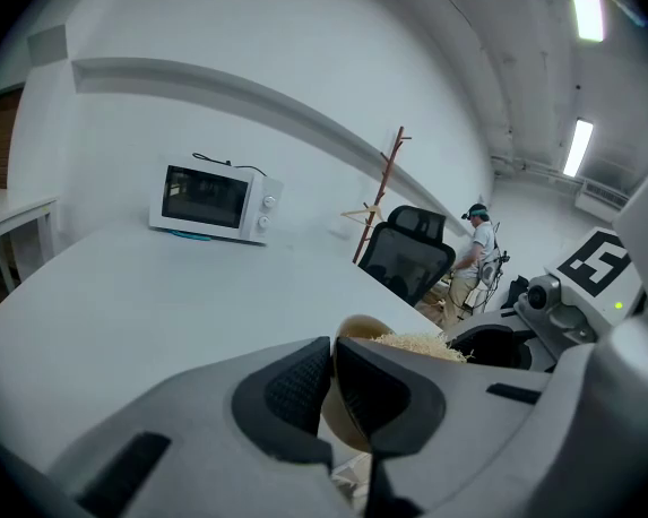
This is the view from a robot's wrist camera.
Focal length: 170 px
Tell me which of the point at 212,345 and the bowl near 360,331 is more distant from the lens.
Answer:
the point at 212,345
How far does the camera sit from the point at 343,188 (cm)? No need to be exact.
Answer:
122cm
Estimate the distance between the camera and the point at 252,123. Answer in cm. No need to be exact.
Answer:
78cm
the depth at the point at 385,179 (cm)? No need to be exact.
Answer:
112cm
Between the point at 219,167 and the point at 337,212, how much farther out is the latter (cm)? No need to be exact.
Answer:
83cm
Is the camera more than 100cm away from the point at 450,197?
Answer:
yes
